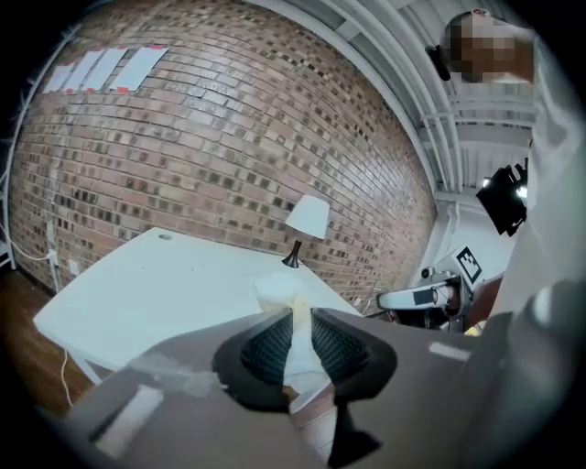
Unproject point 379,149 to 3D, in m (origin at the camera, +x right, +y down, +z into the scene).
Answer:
(0.689, -0.752, 0.946)

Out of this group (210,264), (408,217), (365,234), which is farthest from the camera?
(408,217)

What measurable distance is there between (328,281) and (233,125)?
117.6 cm

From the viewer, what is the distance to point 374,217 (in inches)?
44.51

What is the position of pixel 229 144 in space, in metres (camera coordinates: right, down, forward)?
(-0.313, -0.438, 0.528)

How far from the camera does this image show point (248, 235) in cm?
69.8

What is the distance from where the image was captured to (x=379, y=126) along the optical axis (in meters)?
0.881

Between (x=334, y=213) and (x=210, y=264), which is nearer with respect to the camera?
(x=210, y=264)

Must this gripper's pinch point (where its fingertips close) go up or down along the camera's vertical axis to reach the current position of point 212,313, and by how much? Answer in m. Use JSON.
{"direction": "down", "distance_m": 0.104}

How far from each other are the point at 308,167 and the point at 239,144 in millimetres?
382

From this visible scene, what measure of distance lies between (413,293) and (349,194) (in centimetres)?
89.1

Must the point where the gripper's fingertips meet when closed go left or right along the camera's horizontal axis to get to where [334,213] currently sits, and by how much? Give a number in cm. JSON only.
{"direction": "right", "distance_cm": 24.4}

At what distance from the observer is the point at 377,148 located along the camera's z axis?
0.933 metres

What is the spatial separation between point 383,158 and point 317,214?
95.2cm

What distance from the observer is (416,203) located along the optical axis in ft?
4.953

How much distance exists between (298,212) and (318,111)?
64.7 centimetres

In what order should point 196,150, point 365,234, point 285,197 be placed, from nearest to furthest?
1. point 196,150
2. point 285,197
3. point 365,234

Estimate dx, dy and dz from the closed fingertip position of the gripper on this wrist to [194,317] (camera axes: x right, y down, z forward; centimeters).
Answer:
(-20.9, 10.0, 10.3)

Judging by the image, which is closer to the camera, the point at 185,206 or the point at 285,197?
the point at 185,206

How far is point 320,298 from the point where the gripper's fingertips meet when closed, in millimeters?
416

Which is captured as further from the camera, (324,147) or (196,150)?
(324,147)

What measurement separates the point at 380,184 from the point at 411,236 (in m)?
1.227

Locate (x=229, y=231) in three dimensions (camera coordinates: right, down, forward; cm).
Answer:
(-33.7, -3.9, 64.7)

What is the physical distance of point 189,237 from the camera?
538 millimetres

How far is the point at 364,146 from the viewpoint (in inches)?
34.17

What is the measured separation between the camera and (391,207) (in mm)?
1220

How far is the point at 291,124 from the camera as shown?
61.7 centimetres
